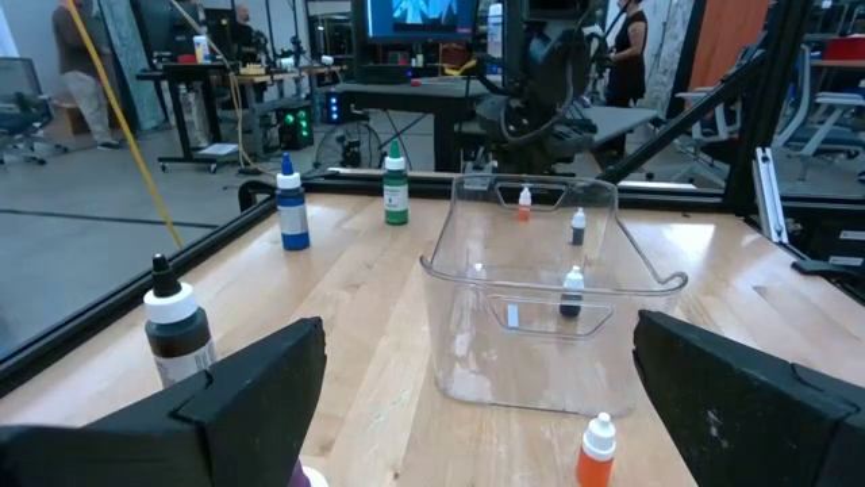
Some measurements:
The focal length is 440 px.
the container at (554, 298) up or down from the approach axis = down
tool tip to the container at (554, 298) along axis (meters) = 0.127
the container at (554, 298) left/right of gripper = right
